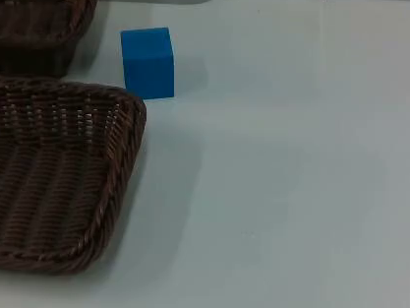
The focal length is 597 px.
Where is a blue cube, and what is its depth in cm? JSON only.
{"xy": [147, 61], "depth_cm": 57.1}
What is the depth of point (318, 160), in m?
0.542
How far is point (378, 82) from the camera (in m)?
0.612
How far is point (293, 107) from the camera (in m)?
0.590
